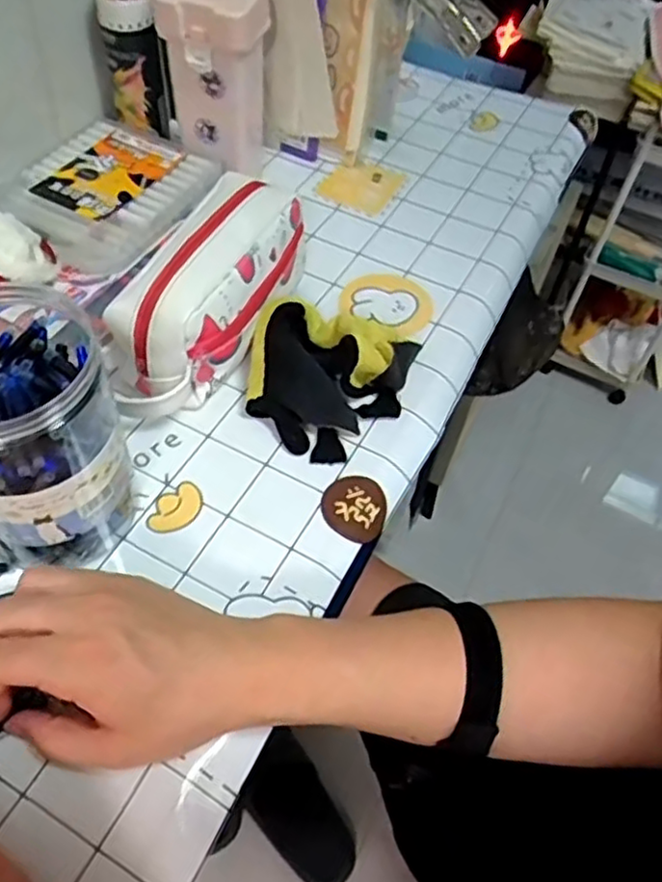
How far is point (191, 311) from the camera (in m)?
0.468
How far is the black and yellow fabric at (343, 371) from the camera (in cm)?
50.3
